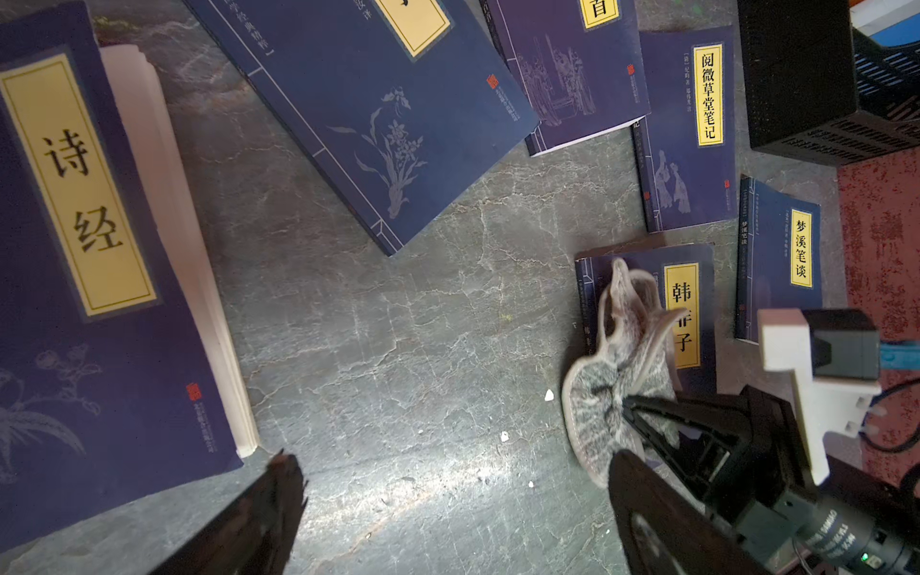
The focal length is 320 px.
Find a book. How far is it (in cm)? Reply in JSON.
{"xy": [385, 80], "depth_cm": 20.0}
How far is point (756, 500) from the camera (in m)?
0.191
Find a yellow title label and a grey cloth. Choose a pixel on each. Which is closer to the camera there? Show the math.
Yellow title label: at (707, 54), depth ≈ 33.4 cm
Grey cloth: at (630, 366), depth ≈ 24.7 cm
Depths: 24.7 < 33.4
Closer: grey cloth
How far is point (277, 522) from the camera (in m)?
0.082
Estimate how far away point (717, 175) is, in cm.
34.9
